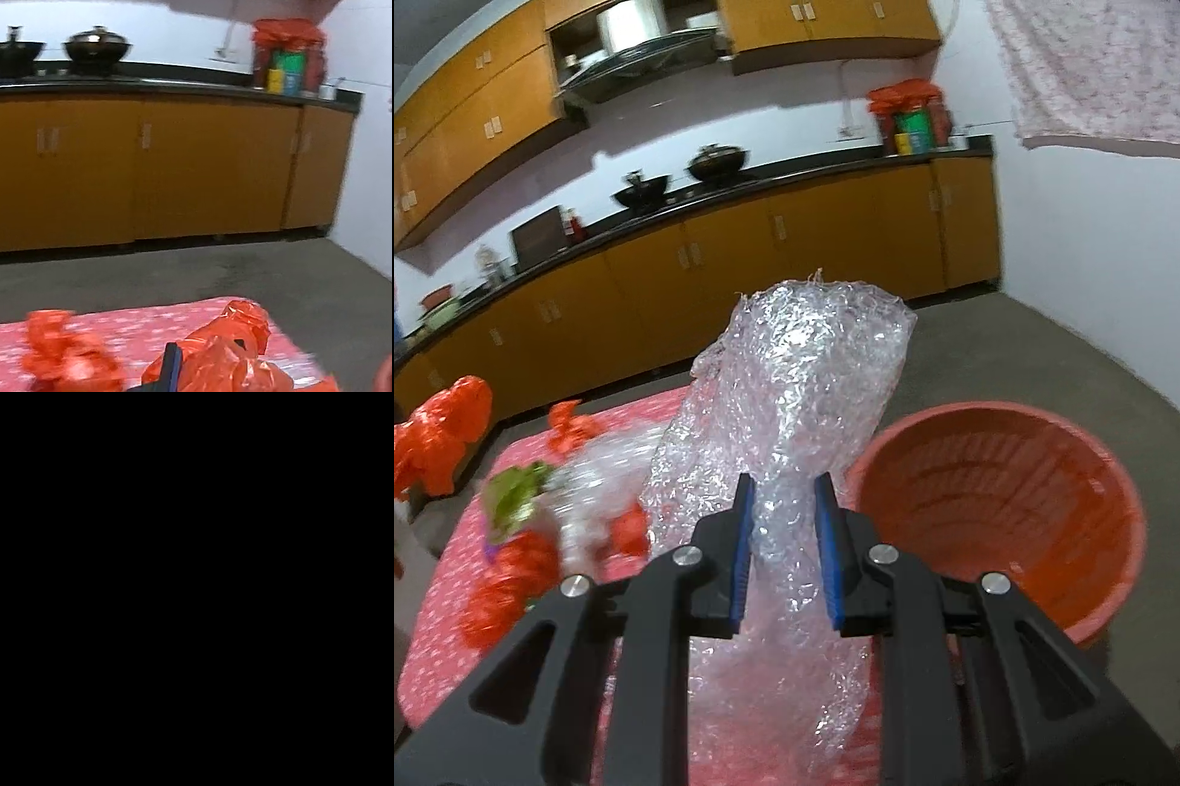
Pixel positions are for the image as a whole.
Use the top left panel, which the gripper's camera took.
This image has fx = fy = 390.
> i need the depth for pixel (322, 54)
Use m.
2.151 m or so.
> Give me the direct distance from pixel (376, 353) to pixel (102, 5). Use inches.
It comes to 80.9 in.
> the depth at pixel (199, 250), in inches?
Looks like 74.2 in.
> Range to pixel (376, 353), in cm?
The camera is 120.7 cm from pixel (376, 353).
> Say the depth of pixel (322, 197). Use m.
2.062 m.
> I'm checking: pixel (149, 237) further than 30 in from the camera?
Yes
